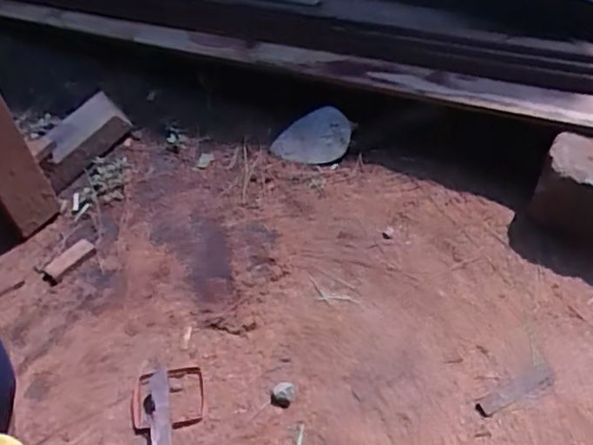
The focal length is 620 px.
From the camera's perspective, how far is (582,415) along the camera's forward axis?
582 millimetres

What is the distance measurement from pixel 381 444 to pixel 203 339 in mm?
228

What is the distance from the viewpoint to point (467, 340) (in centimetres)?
66.3

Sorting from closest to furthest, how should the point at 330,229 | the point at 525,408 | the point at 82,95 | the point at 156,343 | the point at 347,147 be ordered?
the point at 525,408
the point at 156,343
the point at 330,229
the point at 347,147
the point at 82,95

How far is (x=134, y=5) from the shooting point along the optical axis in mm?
985

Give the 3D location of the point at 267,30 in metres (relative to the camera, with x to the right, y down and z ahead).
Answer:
(-0.042, -0.283, 0.914)

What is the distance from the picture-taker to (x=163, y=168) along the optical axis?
34.44 inches

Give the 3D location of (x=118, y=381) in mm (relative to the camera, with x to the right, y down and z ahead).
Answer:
(-189, 168, 667)

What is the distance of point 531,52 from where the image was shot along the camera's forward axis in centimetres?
77.8

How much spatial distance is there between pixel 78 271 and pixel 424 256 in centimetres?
42.4

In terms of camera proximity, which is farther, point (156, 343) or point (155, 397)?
point (156, 343)

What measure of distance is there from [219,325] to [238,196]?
8.07 inches

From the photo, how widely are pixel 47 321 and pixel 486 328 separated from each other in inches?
19.74

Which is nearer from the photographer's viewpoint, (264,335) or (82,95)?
(264,335)

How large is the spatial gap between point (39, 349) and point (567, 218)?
62.2 cm

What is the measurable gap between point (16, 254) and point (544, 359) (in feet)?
2.076

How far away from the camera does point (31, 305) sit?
744mm

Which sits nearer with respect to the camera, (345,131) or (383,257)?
(383,257)

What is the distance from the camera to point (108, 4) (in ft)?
3.330

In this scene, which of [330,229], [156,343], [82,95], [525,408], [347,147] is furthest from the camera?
[82,95]

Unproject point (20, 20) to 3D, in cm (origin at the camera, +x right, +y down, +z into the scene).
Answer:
(-45.9, -33.7, 105.7)

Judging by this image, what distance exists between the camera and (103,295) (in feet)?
2.424

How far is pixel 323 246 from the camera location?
2.516ft
